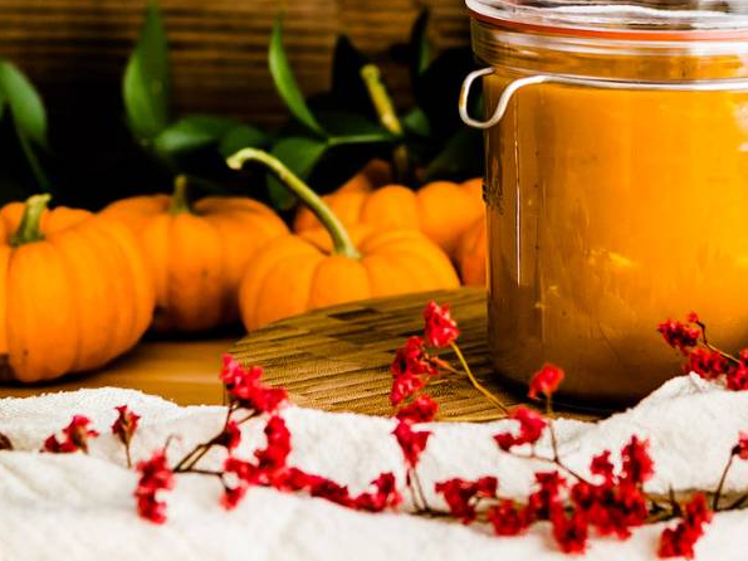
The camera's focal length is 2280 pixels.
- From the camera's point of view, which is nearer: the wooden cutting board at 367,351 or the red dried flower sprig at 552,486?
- The red dried flower sprig is nearer.
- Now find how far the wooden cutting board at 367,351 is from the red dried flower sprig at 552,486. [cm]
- About 14.7cm, straight-line.
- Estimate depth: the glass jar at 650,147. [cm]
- The depth is 61.2cm.
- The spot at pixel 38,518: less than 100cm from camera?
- yes
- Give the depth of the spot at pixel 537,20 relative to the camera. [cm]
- Approximately 61.9cm.
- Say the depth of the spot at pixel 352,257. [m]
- About 0.760m.
